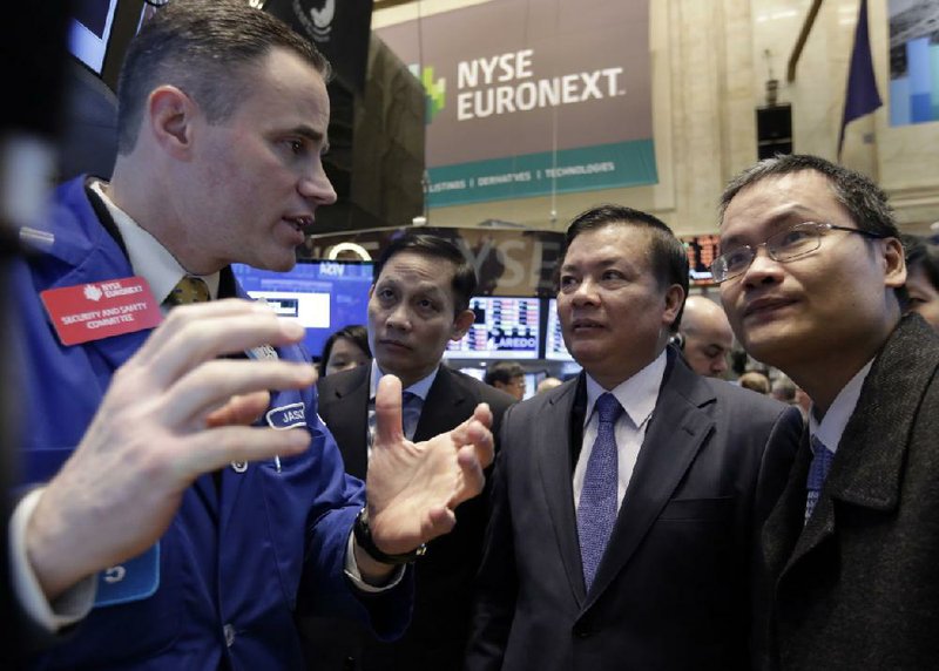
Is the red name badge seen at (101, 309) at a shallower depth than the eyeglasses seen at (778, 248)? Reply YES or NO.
YES
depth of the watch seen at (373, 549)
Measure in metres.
Maybe 0.814 metres.
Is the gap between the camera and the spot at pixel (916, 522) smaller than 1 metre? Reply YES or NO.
YES
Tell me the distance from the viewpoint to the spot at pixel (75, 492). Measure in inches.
It's roughly 20.9 inches from the lens.
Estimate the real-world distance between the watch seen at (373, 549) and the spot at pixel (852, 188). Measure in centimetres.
It comes to 58.2 centimetres.
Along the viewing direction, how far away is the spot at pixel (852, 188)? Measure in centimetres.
The camera is 97.4 centimetres from the spot at pixel (852, 188).
